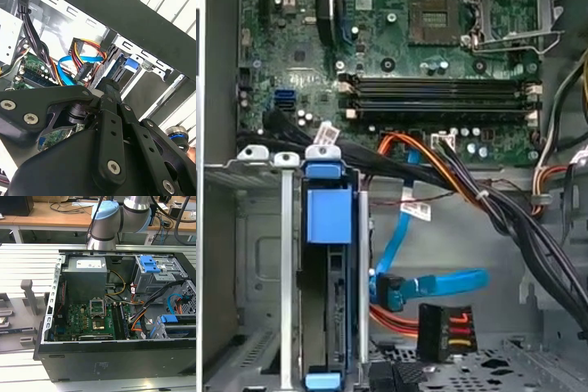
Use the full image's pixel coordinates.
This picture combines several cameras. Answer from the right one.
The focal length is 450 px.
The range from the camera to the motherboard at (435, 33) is 37.3 cm.
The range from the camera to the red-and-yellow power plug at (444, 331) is 19.4 cm.
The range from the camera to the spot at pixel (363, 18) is 37.0 cm.
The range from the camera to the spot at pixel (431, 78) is 36.5 cm.
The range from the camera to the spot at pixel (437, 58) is 37.4 cm.
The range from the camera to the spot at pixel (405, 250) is 37.9 cm.
